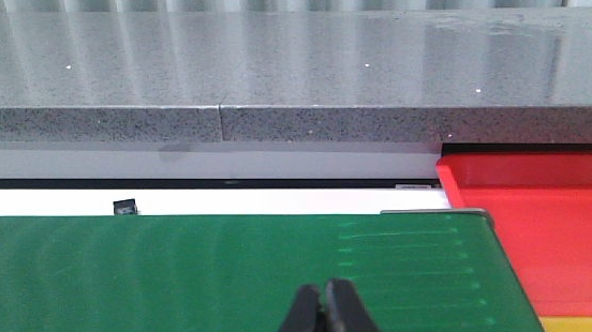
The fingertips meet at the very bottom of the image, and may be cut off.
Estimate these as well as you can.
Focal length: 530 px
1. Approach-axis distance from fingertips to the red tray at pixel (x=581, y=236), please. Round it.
0.32 m
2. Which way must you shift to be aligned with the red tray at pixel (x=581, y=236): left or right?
Right
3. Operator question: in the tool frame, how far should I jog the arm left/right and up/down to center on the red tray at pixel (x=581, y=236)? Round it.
0.22 m to the right, then 0.14 m down
